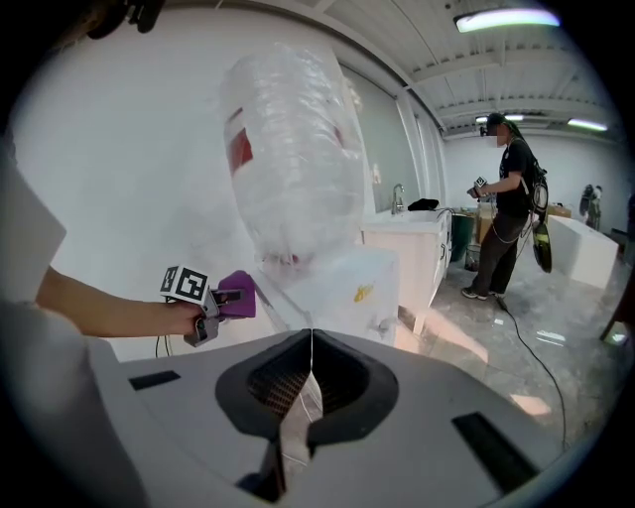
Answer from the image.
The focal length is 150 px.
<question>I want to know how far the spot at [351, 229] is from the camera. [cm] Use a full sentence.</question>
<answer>The depth of the spot at [351, 229] is 28.9cm.</answer>
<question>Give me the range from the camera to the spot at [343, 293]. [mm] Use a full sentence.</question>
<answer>From the lens, the spot at [343, 293] is about 232mm away.</answer>
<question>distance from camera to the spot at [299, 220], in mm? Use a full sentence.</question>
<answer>The z-distance from the camera to the spot at [299, 220] is 227mm.</answer>
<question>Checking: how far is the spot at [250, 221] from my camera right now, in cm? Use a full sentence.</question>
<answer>Relative to the camera, the spot at [250, 221] sits at a depth of 25.6cm.</answer>
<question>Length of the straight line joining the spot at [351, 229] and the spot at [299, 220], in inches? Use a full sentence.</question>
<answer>Taking depth into account, the spot at [351, 229] and the spot at [299, 220] are 4.5in apart.</answer>
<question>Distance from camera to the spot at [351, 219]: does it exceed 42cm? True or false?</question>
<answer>False.</answer>
